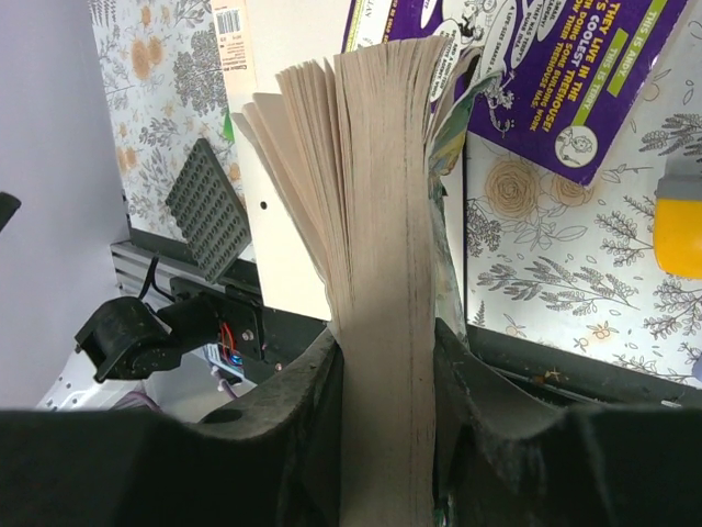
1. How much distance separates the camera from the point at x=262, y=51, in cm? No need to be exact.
41 cm.
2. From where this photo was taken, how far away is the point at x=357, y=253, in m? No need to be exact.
0.12 m.
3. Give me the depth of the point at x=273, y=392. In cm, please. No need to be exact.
9 cm.
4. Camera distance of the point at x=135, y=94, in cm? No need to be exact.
64 cm.
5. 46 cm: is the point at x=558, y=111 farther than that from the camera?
No.
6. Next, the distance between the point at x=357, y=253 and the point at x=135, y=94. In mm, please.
628 mm.
